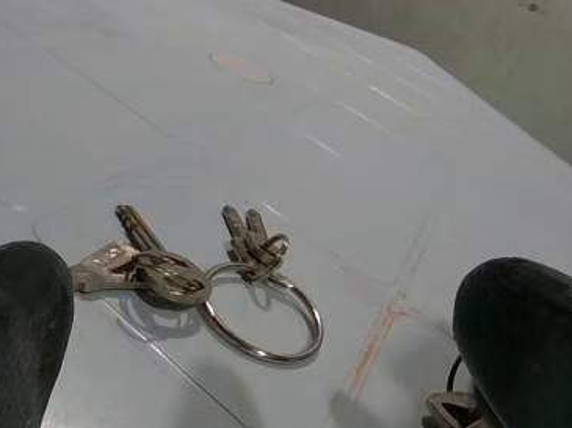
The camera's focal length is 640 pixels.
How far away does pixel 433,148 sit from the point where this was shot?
473 mm or so.
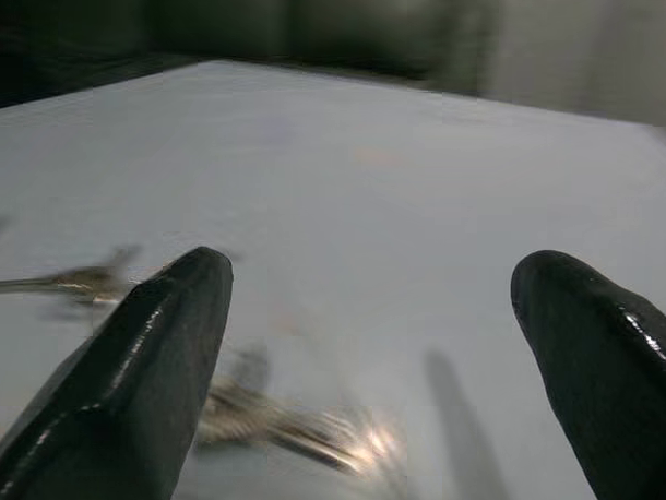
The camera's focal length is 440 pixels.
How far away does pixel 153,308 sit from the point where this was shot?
69 mm or so.
